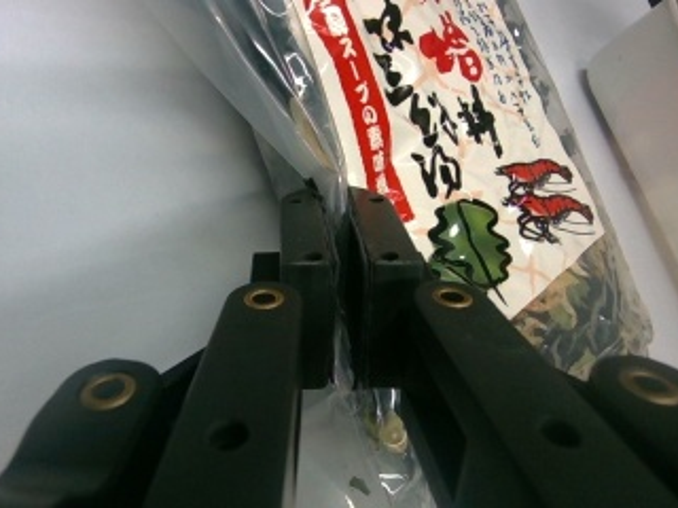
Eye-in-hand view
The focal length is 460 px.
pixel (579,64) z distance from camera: 11.0 inches
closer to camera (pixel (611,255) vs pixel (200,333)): pixel (200,333)
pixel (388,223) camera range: 3.6 inches
